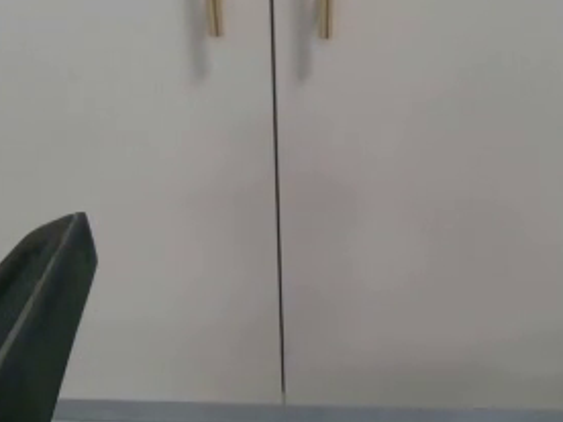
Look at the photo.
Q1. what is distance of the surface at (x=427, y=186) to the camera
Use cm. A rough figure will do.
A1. Somewhere near 58 cm.

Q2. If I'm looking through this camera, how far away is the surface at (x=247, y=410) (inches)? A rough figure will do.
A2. It's about 33 in away.

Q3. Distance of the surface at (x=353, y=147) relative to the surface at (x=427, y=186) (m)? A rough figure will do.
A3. Roughly 0.08 m in a straight line.

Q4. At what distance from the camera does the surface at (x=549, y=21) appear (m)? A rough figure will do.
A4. Estimated at 0.50 m.

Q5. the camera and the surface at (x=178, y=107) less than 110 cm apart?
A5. Yep.

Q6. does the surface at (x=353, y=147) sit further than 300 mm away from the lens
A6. Yep.

